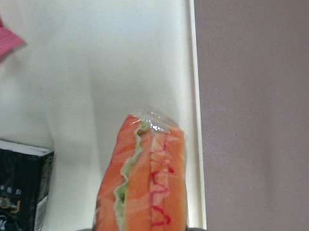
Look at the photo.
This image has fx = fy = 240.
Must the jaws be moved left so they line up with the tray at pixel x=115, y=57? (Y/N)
Y.
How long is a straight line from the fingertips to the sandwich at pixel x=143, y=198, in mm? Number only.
49
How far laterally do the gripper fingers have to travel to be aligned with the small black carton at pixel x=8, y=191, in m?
0.105 to the left
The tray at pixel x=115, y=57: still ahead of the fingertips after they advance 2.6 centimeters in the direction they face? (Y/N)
Y.
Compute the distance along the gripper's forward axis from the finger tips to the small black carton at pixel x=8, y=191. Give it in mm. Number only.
26
